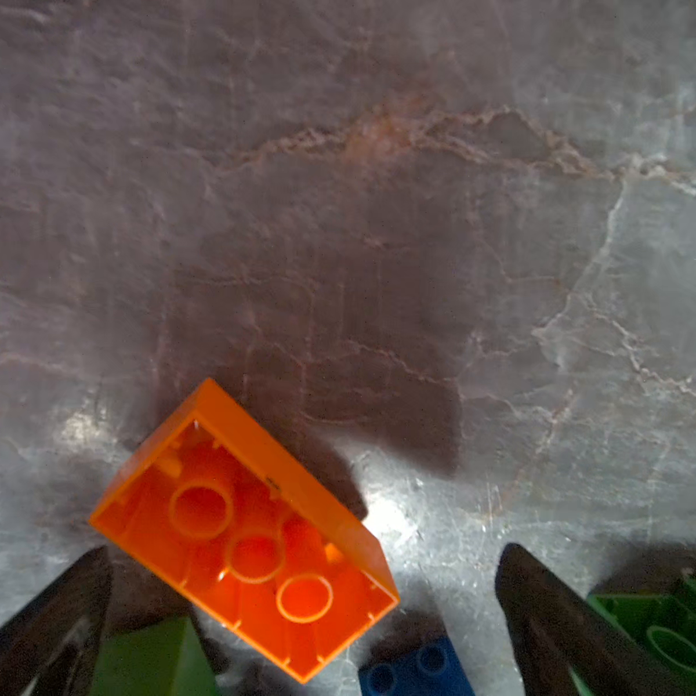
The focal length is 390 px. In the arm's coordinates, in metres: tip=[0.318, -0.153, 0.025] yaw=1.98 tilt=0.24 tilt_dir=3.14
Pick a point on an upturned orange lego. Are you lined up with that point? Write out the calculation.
Upturned orange lego: pixel (245, 529)
Spot straight below the gripper: (300, 572)
Error right in the image ≈ -0.012 m
Error up in the image ≈ 0.014 m
Image right, in the arm's axes = (cos(yaw), sin(yaw)) = (cos(1.98), sin(1.98)) = (-0.398, 0.917)
Image up, in the arm's axes = (-sin(yaw), cos(yaw)) = (-0.917, -0.398)
Move = error right × image right + error up × image up = -0.012 × (-0.398, 0.917) + 0.014 × (-0.917, -0.398) = (-0.008, -0.017) m
New position = tip + move = (0.318, -0.153) + (-0.008, -0.017) = (0.310, -0.170) m
Length of the move = √((-0.008)² + (-0.017)²) = 0.019 m
Lined up (within 0.02 m)? 0.019 < 0.02, so yes
